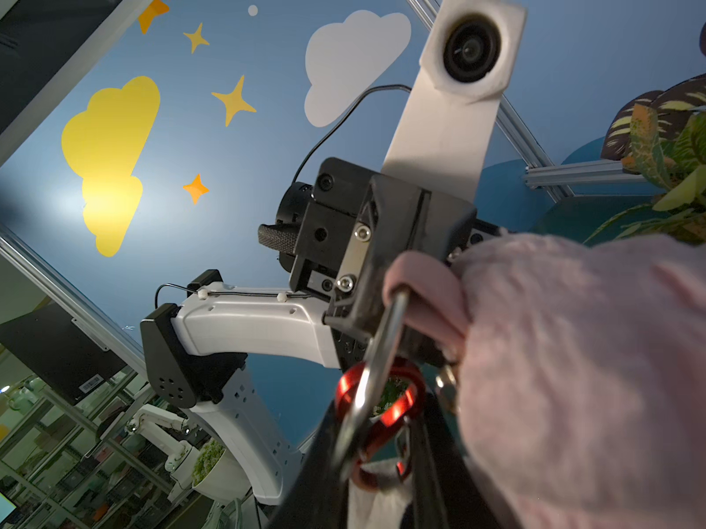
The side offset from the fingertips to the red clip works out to 0.006 metres to the right.
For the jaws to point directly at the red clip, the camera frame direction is up.
